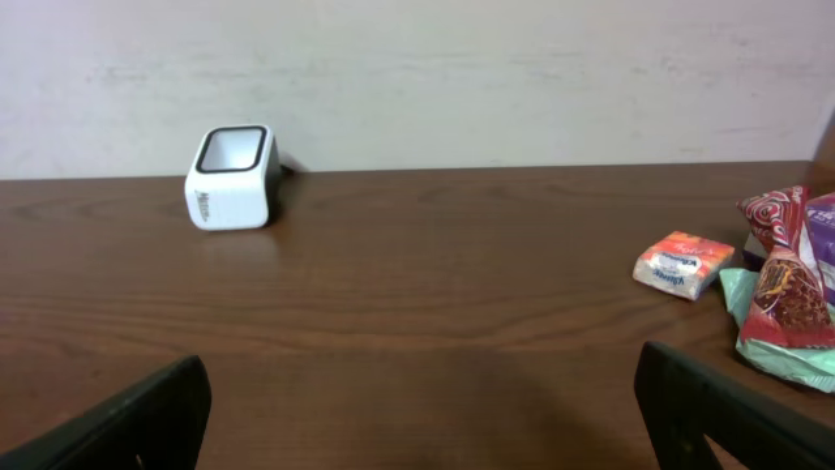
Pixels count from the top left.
The distance from the camera to the white barcode scanner is 46.5cm.
Aligning the TCP with the white barcode scanner requires a shift to the left.
The forward distance from the fingertips along the approach axis to the teal packet is 13.9cm.
With the gripper as reference, the teal packet sits to the right.
